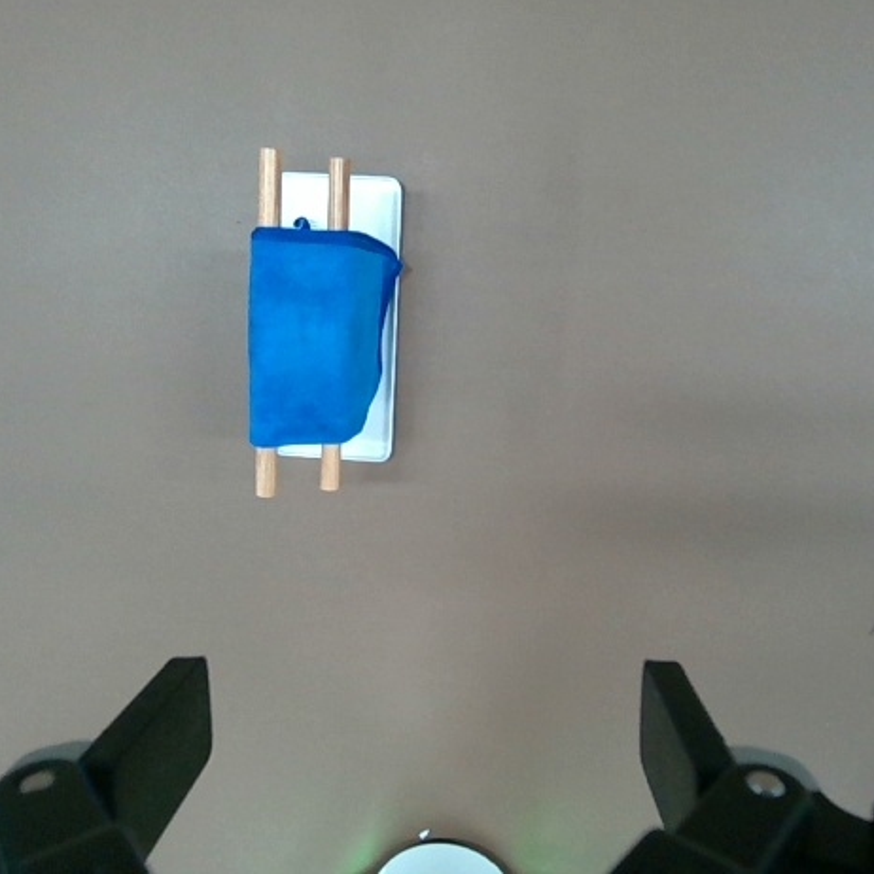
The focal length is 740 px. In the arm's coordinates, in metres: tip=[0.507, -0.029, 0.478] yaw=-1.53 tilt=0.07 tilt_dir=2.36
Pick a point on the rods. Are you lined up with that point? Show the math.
Rods: at (269, 190)
Where the gripper would land: (487, 424)
Gap right in the picture ~ -0.140 m
Gap up in the picture ~ 0.178 m
Picture right, in the arm's axes = (cos(yaw), sin(yaw)) = (cos(-1.53), sin(-1.53)) = (0.041, -0.999)
Picture up, in the arm's axes = (-sin(yaw), cos(yaw)) = (0.999, 0.041)
Move = gap right * picture right + gap up * picture up = -0.140 * (0.041, -0.999) + 0.178 * (0.999, 0.041) = (0.172, 0.147) m
New position = tip + move = (0.507, -0.029) + (0.172, 0.147) = (0.679, 0.118) m
Length of the move = sqrt(0.172**2 + 0.147**2) = 0.226 m
Lined up (within 0.02 m)? 0.226 >= 0.02, so no
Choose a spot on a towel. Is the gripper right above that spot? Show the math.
Towel: at (311, 335)
Where the gripper would land: (487, 424)
Gap right in the picture ~ -0.119 m
Gap up in the picture ~ 0.081 m
Picture right, in the arm's axes = (cos(yaw), sin(yaw)) = (cos(-1.53), sin(-1.53)) = (0.041, -0.999)
Picture up, in the arm's axes = (-sin(yaw), cos(yaw)) = (0.999, 0.041)
Move = gap right * picture right + gap up * picture up = -0.119 * (0.041, -0.999) + 0.081 * (0.999, 0.041) = (0.076, 0.122) m
New position = tip + move = (0.507, -0.029) + (0.076, 0.122) = (0.583, 0.093) m
Length of the move = sqrt(0.076**2 + 0.122**2) = 0.144 m
Lined up (within 0.02 m)? 0.144 >= 0.02, so no
